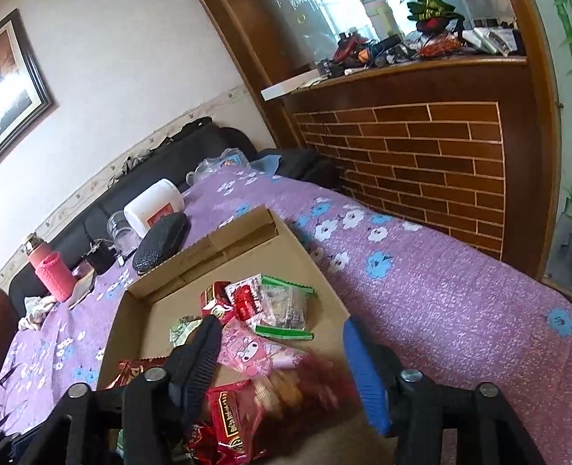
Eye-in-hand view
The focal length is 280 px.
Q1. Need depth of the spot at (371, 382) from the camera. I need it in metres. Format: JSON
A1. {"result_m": 0.077}

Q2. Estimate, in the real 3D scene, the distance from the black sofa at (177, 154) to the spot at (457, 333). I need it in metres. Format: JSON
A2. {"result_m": 1.588}

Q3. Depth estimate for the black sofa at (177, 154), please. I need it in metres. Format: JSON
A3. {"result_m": 1.454}

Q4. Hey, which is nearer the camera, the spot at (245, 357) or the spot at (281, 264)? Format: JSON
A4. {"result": "spot at (245, 357)"}

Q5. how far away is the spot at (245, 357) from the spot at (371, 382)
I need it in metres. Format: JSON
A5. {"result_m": 0.108}

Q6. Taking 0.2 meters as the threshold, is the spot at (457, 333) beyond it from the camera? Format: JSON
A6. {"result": false}

